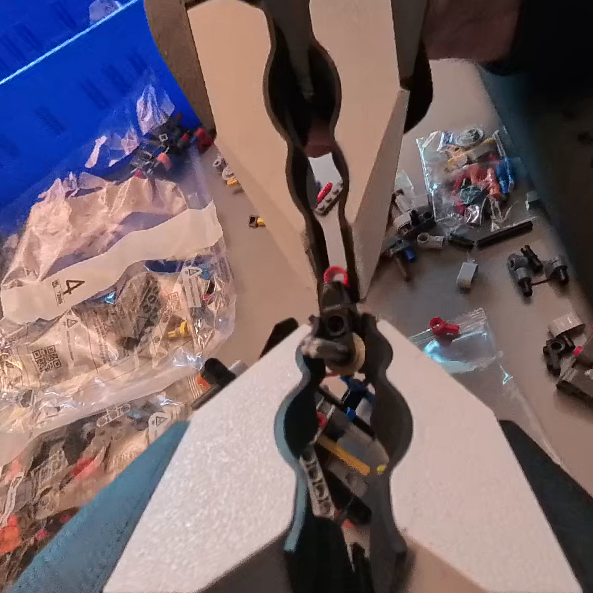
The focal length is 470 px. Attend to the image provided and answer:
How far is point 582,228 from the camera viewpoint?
0.230 m

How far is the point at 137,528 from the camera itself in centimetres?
7.0

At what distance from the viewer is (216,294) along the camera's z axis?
1.090 feet

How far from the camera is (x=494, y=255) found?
265 mm

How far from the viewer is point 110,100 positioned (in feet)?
1.451

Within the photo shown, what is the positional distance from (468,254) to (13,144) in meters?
0.397

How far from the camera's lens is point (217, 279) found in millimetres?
341

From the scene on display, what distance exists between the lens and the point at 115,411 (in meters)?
0.307

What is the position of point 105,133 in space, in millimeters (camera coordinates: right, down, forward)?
(-155, -127, 440)

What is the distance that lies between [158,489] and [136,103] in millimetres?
413

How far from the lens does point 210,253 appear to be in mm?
359

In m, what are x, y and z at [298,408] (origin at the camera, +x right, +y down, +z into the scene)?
(0.001, 0.025, 0.099)

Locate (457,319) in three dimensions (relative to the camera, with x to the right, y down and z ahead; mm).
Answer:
(89, 15, 250)

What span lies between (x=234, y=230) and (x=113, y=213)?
0.110 metres

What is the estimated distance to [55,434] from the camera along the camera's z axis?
314mm
